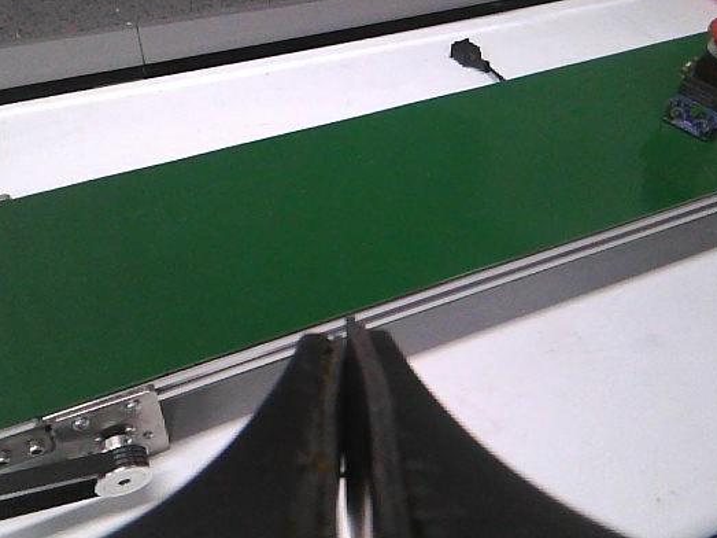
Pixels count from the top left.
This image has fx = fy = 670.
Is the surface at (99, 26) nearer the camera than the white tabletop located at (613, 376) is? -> Nope.
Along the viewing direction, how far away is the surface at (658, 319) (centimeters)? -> Around 45.6 cm.
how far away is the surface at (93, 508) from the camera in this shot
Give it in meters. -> Around 0.362 m.
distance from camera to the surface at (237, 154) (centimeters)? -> Around 43.1 cm.
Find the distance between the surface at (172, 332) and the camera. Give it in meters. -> Around 0.349 m.
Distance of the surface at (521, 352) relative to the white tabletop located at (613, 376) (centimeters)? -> Around 5.6 cm.
